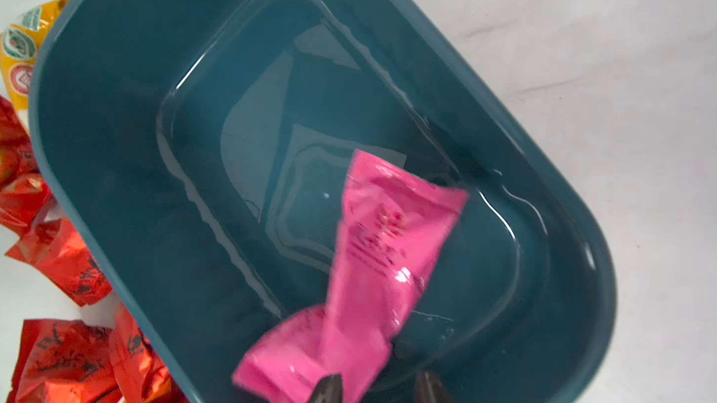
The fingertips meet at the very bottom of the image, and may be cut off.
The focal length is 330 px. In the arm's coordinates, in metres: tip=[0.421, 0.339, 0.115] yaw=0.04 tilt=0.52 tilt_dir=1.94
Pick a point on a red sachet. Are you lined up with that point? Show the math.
Red sachet: at (63, 378)
Spot straight below the gripper: (413, 308)
Gap right in the picture ≈ -0.191 m
Gap up in the picture ≈ -0.038 m
Picture right, in the arm's axes = (cos(yaw), sin(yaw)) = (cos(0.04), sin(0.04)) = (0.999, 0.040)
Picture up, in the arm's axes = (-sin(yaw), cos(yaw)) = (-0.040, 0.999)
Move = gap right * picture right + gap up * picture up = -0.191 * (0.999, 0.040) + (-0.038) * (-0.040, 0.999) = (-0.189, -0.046) m
Target = tip + move = (0.421, 0.339) + (-0.189, -0.046) = (0.232, 0.293) m
Distance to move = sqrt((-0.189)^2 + (-0.046)^2) = 0.195 m
Lined up (within 0.02 m)? 0.195 >= 0.02, so no
